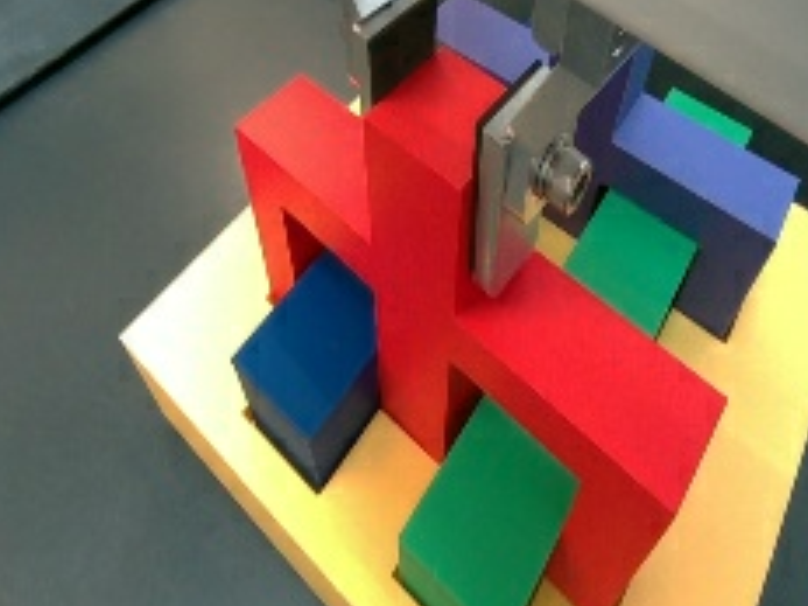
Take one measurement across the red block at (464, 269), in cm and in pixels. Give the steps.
Real size ≈ 14.8 cm
Edges: (289, 88), (683, 496)
Size in pixels = √((683 − 289)² + (496 − 88)²) = 567 px
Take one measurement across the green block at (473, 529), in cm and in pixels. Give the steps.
Real size ≈ 3.6 cm
Edges: (421, 503), (543, 564)
Size in pixels = √((543 − 421)² + (564 − 503)²) = 136 px
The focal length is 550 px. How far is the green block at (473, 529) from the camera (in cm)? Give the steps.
Distance from the camera = focal length × real size / size in pixels = 550 × 3.6 / 136 = 14.6 cm
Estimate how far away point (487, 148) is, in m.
0.108
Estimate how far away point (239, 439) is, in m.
0.199
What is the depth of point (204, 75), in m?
0.374
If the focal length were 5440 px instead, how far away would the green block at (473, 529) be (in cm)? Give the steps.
Distance from the camera = focal length × real size / size in pixels = 5440 × 3.6 / 136 = 144.0 cm
